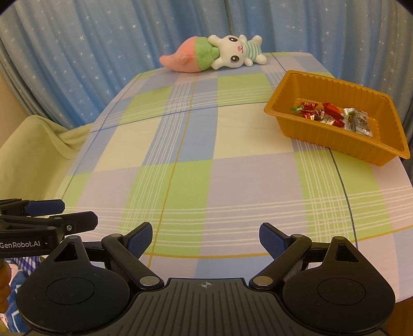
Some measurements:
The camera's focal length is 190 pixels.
Need depth of the orange plastic tray at (291, 91) from the camera. Use centimeters.

~38.7 cm.

Roughly how far is the spot at pixel (136, 125) from the orange plastic tray at (291, 91) in the actual scene in centimeters?

~40.6 cm.

I want to know how far the spot at pixel (356, 99) is from the camera. Use centimeters.

~31.7 cm.

What's the distance to the spot at pixel (339, 228) from the camera position in centimeters?

~21.7 cm.

Let me know the depth of the spot at pixel (74, 181). Use centimeters.

~42.0 cm.

Please compare the spot at pixel (325, 171) and the spot at pixel (118, 143) and say which is nearer to the camera.

The spot at pixel (325, 171).

